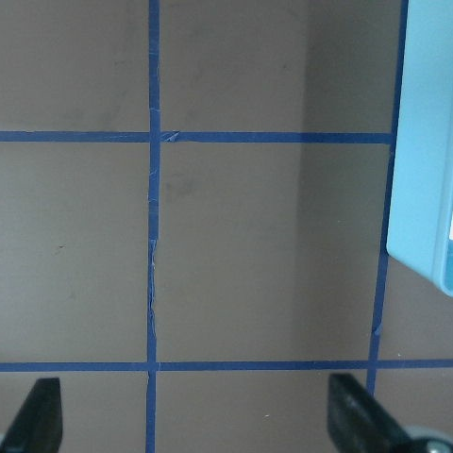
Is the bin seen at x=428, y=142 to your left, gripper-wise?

no

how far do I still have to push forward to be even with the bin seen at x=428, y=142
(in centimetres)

about 22.3 centimetres

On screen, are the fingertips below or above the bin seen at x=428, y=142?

below

